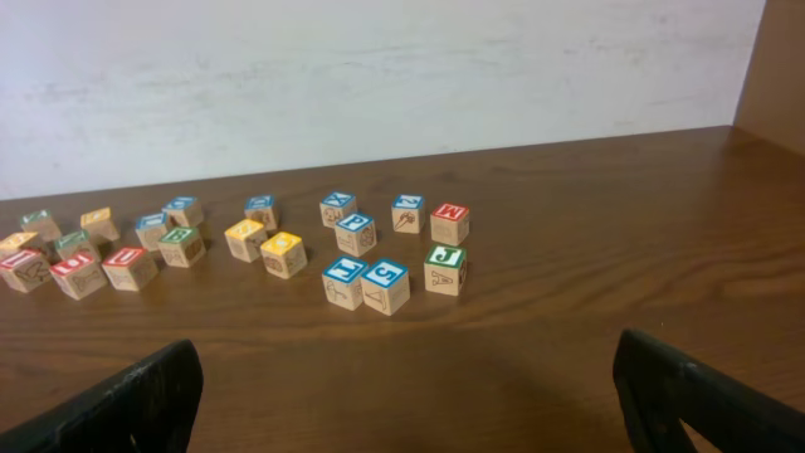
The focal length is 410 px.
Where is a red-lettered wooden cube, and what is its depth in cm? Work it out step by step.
Location: (130, 266)
Edges: (120, 251), (142, 288)
Size in pixels = √((142 − 120)² + (288 − 251)²) = 43 px
True size ≈ 4.2 cm
Depth = focal length × true size ÷ size in pixels = 410 × 4.2 ÷ 43 = 40.0 cm
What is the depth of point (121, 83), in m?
0.535
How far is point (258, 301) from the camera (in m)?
0.368
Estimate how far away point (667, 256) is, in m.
0.373
